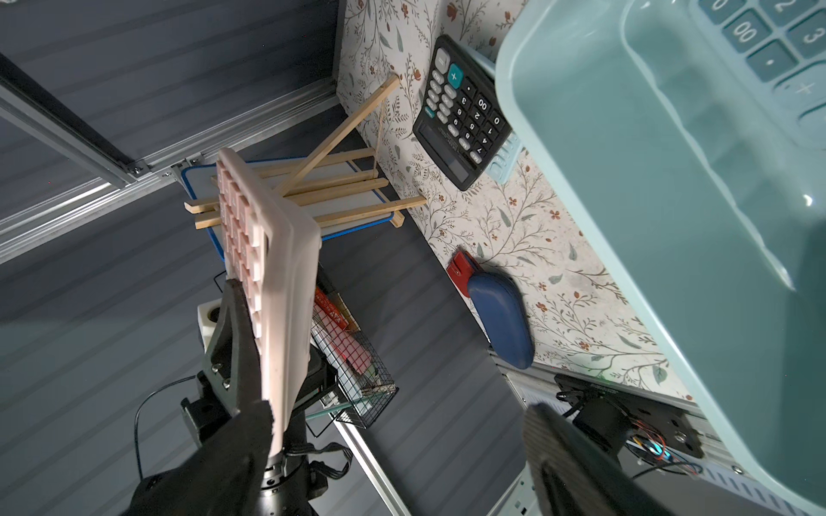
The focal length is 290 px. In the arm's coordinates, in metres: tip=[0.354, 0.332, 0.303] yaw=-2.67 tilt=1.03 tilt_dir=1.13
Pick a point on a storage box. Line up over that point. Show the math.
Storage box: at (670, 202)
Spot straight below the gripper: (752, 99)
Error right in the image: about 0.010 m, ignoring height (the point only appears left of the landing spot because of the viewpoint)
Error up in the image: about -0.035 m
Image right, in the arm's axes = (cos(yaw), sin(yaw)) = (cos(-2.67), sin(-2.67)) = (-0.891, -0.454)
Image up, in the arm's axes = (-sin(yaw), cos(yaw)) = (0.454, -0.891)
Move = error right * image right + error up * image up = 0.010 * (-0.891, -0.454) + (-0.035) * (0.454, -0.891) = (-0.025, 0.027) m
Goal = tip + move = (0.354, 0.332) + (-0.025, 0.027) = (0.329, 0.359) m
Length of the move = sqrt((-0.025)^2 + 0.027^2) = 0.037 m
Already lined up (within 0.02 m)? 0.037 >= 0.02, so no
